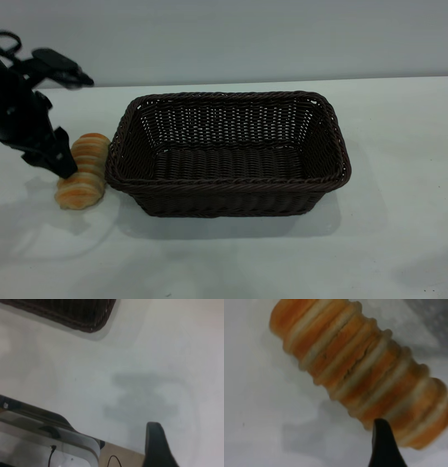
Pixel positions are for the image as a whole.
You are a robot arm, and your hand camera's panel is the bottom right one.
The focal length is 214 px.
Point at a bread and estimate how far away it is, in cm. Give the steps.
Location: (357, 372)
Opposite edges: (331, 398), (391, 332)
Size in pixels = sqrt((391 - 331)^2 + (398 - 332)^2) = 89 px
True size: about 6.7 cm
Distance from the camera = focal length * true size / size in pixels = 214 * 6.7 / 89 = 16.1 cm
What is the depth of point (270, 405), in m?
0.189
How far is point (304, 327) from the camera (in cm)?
14.5
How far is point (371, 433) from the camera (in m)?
0.193
